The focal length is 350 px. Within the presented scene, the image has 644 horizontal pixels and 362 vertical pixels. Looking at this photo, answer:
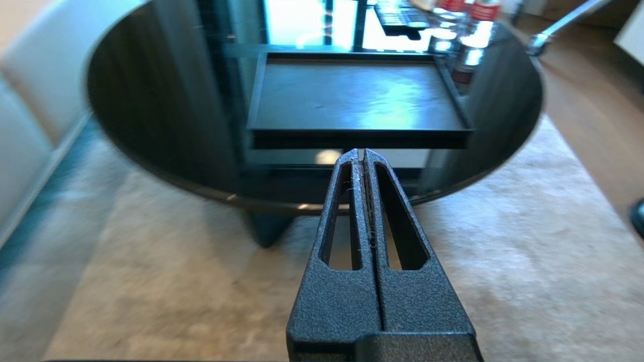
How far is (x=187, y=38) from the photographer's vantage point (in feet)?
2.545

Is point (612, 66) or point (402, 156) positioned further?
point (612, 66)

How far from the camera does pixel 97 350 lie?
0.757 m

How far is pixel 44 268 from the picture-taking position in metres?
0.889

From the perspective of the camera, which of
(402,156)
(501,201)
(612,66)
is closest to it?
(402,156)

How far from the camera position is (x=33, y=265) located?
0.896 m

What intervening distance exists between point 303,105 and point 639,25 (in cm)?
168.7

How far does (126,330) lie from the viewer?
0.786 meters

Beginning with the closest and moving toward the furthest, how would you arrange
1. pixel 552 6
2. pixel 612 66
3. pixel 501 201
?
pixel 501 201, pixel 612 66, pixel 552 6

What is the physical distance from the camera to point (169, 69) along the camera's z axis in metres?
0.694

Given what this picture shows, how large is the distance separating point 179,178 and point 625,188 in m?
1.349

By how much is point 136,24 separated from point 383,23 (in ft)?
1.856

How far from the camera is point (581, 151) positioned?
1.244m

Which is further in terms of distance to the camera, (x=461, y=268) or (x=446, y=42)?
(x=461, y=268)

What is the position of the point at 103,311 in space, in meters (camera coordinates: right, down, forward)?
(-0.500, 0.299, 0.816)

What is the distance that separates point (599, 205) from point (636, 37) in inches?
36.75

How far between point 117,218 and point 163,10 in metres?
0.570

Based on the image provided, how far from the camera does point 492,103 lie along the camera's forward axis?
25.42 inches

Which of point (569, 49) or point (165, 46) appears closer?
point (165, 46)

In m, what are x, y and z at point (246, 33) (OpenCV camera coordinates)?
(-0.172, -0.333, 0.802)

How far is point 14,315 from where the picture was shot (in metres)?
0.807

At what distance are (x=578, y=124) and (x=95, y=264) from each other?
169.7 cm

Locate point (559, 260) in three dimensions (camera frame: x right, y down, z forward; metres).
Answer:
(0.635, 0.214, 0.923)
